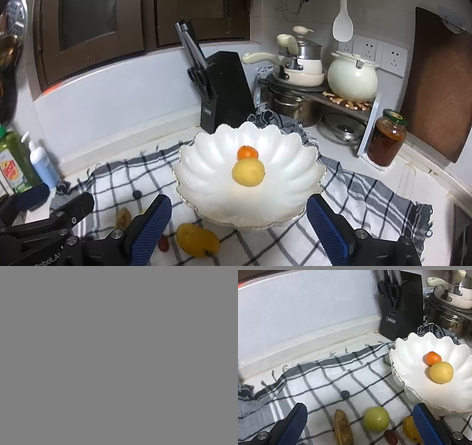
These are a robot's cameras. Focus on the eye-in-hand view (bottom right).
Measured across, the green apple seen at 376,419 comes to 4.8 cm.
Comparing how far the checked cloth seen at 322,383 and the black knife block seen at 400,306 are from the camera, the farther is the black knife block.
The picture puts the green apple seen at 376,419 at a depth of 25.5 cm.
